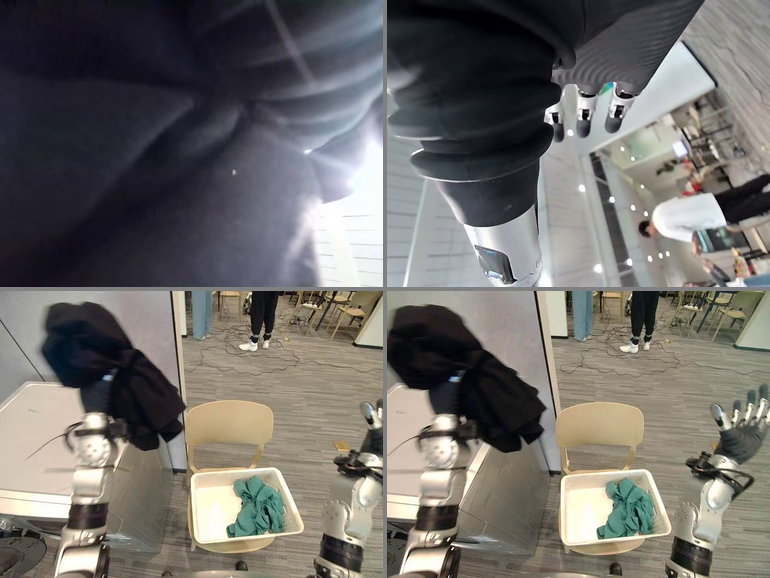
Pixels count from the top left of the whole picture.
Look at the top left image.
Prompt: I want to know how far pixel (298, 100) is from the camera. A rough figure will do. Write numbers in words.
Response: Eight centimetres

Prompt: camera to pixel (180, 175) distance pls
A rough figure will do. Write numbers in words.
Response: Seven centimetres

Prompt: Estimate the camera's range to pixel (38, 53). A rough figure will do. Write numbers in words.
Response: Five centimetres

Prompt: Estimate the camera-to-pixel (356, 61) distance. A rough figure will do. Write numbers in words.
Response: Seven centimetres

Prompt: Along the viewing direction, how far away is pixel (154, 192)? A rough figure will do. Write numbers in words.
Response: Six centimetres

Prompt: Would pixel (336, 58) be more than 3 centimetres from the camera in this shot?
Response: Yes

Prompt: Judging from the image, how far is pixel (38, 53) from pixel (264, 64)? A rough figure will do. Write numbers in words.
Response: Seven centimetres

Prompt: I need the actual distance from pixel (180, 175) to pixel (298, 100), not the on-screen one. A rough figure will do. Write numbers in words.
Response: Six centimetres

